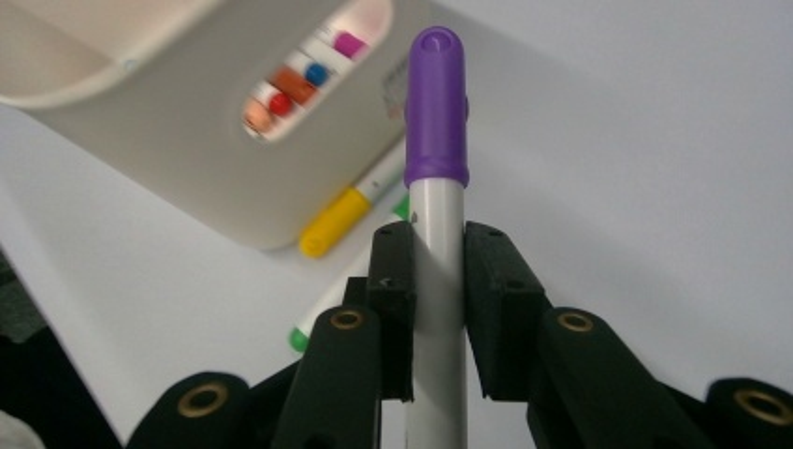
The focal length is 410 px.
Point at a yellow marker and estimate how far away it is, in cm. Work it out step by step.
Location: (337, 219)
Opposite edges: (344, 191), (365, 212)
Size in the image = sqrt((365 - 344)^2 + (212 - 191)^2) = 30 px
True size ≈ 1.7 cm
Depth = focal length * true size / size in the image = 410 * 1.7 / 30 = 23.2 cm
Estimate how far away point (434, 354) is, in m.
0.090
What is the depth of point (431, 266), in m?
0.095
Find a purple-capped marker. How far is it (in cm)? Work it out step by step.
Location: (436, 107)
Opposite edges: (406, 107), (466, 105)
Size in the image = sqrt((466 - 406)^2 + (107 - 105)^2) = 60 px
True size ≈ 1.7 cm
Depth = focal length * true size / size in the image = 410 * 1.7 / 60 = 11.6 cm
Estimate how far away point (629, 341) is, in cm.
19.8
